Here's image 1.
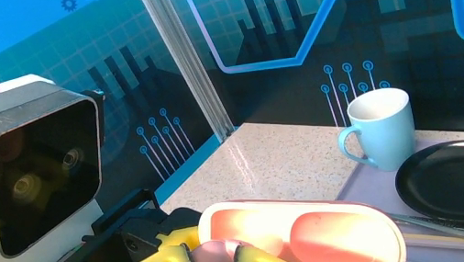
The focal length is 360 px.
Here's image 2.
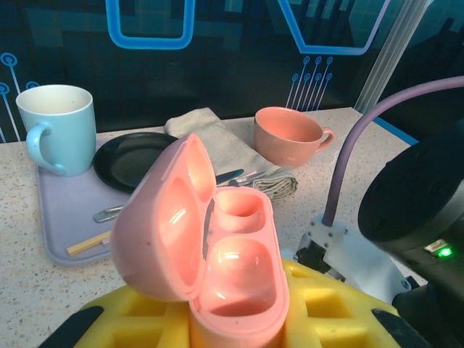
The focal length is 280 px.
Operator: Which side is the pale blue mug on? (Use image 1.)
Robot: right
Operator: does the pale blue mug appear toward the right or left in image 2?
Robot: left
